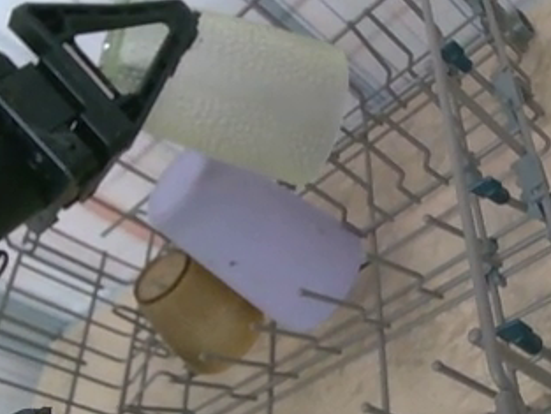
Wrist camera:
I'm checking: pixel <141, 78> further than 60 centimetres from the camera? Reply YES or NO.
NO
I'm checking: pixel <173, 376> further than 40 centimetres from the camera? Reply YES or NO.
YES
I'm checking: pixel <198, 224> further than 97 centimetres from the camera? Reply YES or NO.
NO
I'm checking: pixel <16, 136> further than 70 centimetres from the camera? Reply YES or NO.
NO
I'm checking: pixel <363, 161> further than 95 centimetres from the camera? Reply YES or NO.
NO
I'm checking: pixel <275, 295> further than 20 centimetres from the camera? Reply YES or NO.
YES
